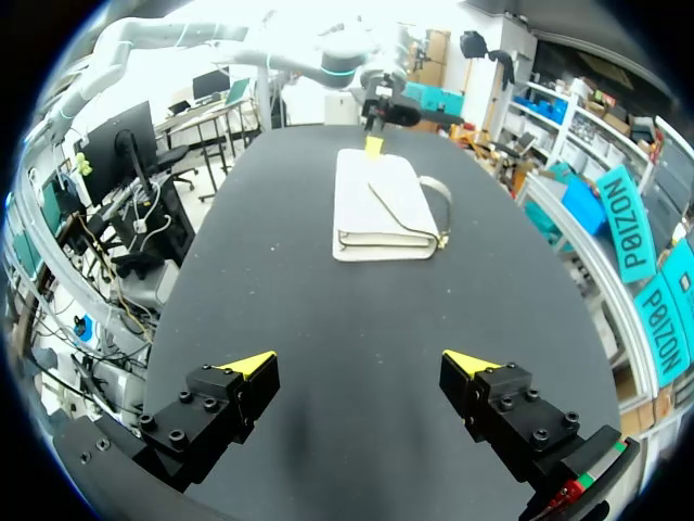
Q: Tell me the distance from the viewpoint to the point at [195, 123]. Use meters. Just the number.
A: 1.083
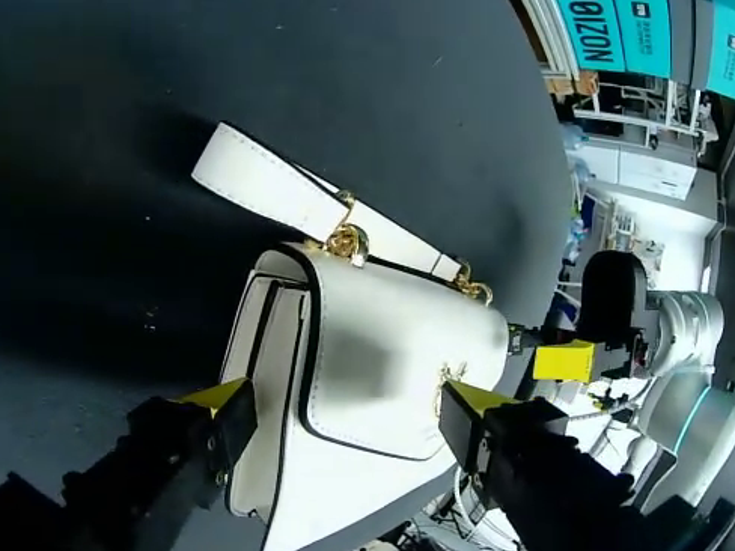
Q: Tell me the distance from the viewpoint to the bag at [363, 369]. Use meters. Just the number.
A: 0.107
